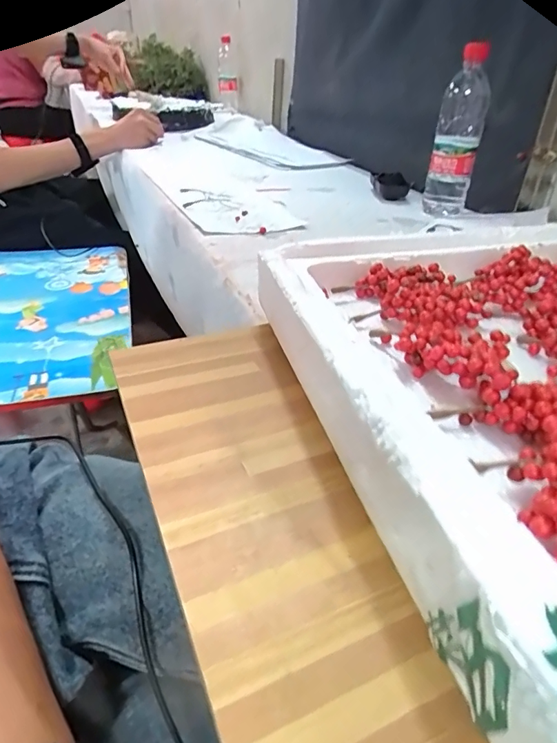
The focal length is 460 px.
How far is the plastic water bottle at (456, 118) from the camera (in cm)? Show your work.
Endpoints: (480, 41), (439, 216)
Actual size ≈ 27.2 cm
Size in the image = √((480 - 439)² + (216 - 41)²) = 180 px
Depth = focal length · actual size / size in the image = 460 · 27.2 / 180 = 69.5 cm
